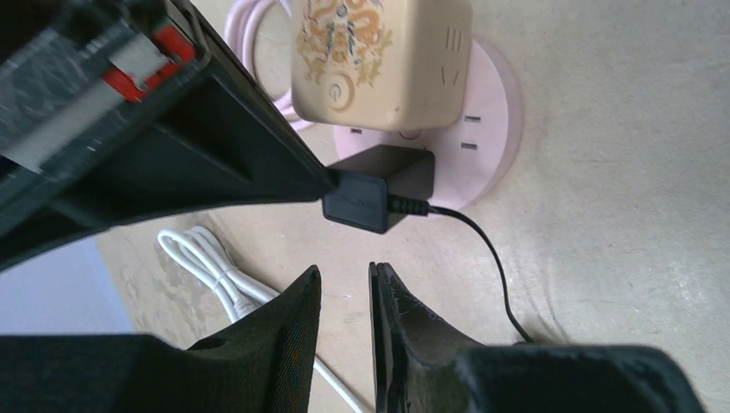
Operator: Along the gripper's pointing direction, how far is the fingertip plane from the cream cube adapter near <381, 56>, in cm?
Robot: 4.3 cm
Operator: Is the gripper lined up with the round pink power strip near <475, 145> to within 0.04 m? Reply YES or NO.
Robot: NO
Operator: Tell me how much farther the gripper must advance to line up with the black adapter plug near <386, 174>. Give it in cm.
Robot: 3.1 cm
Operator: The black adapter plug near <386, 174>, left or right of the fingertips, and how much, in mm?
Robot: Right 15 mm
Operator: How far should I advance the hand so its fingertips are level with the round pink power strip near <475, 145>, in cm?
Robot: 6.0 cm
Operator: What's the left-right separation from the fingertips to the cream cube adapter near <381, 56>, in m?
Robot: Right 0.012 m
